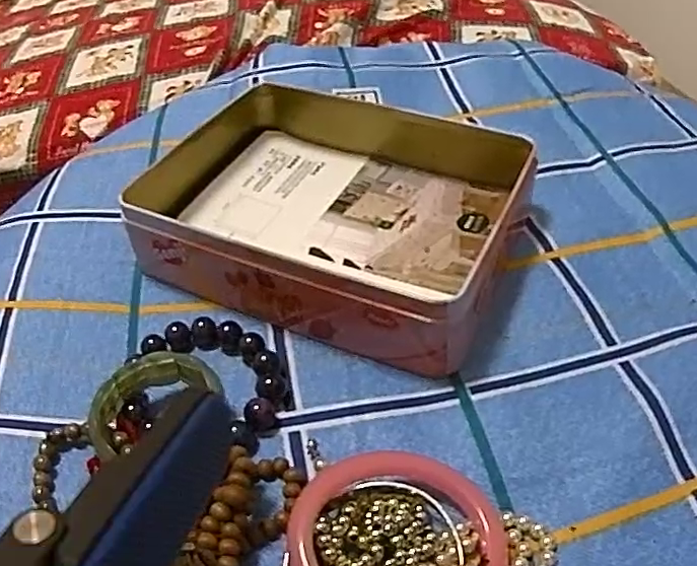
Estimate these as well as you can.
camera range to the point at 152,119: 46 cm.
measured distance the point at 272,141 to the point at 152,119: 11 cm.
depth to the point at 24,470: 24 cm.
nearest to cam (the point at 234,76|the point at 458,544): The point at 458,544.
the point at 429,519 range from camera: 22 cm.
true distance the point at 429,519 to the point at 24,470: 18 cm.
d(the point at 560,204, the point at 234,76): 28 cm.
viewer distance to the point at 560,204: 36 cm.
